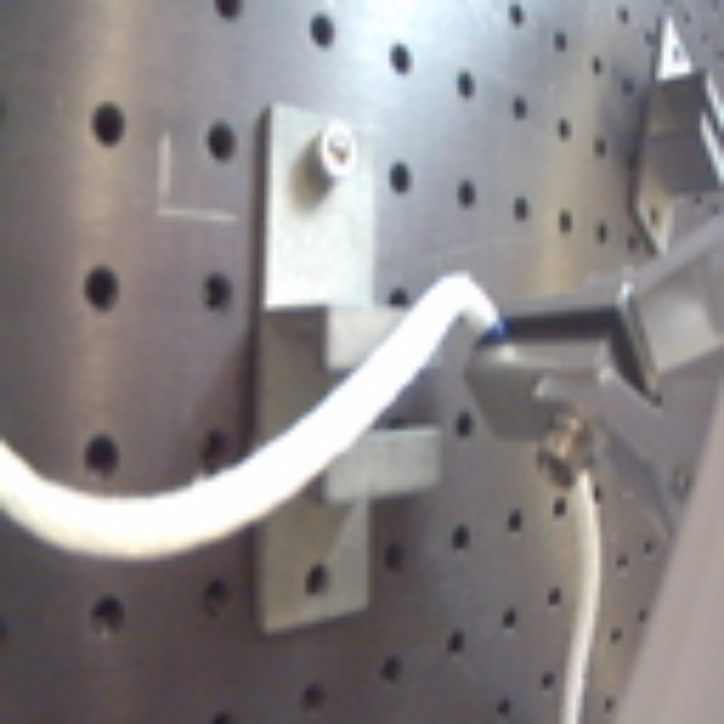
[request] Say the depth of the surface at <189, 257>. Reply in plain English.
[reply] From where the picture was taken, the surface at <189, 257> is about 11.6 centimetres away.
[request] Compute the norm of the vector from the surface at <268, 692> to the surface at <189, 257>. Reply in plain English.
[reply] From the surface at <268, 692> to the surface at <189, 257> it is 7.6 centimetres.
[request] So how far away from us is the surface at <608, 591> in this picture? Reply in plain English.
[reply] The distance between the lens and the surface at <608, 591> is 21.9 centimetres.
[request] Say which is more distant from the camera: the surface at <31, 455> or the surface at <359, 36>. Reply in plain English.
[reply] Given the surface at <31, 455> and the surface at <359, 36>, the farther one from the lens is the surface at <359, 36>.
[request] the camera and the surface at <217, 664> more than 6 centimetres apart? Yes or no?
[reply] yes
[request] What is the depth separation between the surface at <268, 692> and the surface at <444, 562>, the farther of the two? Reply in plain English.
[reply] The extra depth of the surface at <444, 562> over the surface at <268, 692> is 3.2 centimetres.
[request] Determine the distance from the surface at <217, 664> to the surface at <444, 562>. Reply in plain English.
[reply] The straight-line distance between the surface at <217, 664> and the surface at <444, 562> is 6.8 centimetres.
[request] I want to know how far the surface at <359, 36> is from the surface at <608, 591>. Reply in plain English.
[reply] A straight line from the surface at <359, 36> to the surface at <608, 591> would be 18.1 centimetres long.
